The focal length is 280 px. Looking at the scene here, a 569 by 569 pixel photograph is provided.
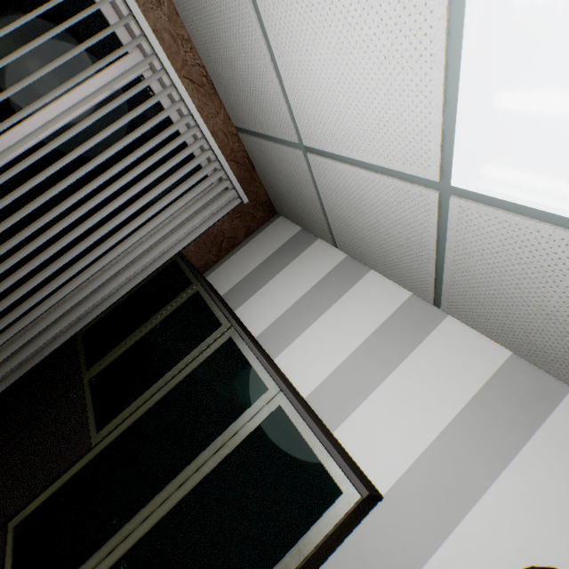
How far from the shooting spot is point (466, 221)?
1.25 meters

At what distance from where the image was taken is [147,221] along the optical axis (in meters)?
2.69

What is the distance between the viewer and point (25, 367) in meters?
2.41

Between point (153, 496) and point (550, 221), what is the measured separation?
78.7 inches

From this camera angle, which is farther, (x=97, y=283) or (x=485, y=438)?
(x=97, y=283)

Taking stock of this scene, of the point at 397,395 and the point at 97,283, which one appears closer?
the point at 397,395

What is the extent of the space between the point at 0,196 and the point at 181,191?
123 centimetres

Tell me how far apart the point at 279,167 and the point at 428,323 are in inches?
65.1

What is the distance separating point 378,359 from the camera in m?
1.90

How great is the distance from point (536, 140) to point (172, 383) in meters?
1.94

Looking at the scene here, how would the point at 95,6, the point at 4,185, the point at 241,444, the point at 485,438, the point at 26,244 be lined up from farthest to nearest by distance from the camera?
the point at 26,244 > the point at 4,185 > the point at 95,6 > the point at 485,438 > the point at 241,444

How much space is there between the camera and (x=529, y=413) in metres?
1.46

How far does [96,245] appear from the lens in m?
2.55

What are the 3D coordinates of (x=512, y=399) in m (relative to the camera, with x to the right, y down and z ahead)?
(1.22, 0.61, 1.52)

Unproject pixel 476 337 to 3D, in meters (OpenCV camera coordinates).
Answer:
(1.18, 0.33, 1.76)

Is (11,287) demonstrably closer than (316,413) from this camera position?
No

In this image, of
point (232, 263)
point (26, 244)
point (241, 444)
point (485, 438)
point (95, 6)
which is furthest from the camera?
point (232, 263)

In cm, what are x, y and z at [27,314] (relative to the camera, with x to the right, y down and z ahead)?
(-226, 26, 250)

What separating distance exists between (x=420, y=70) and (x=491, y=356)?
1542 mm

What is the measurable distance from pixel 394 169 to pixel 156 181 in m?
2.10

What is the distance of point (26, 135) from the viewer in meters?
1.91

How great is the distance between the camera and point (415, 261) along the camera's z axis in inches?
69.1

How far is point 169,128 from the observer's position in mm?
2170
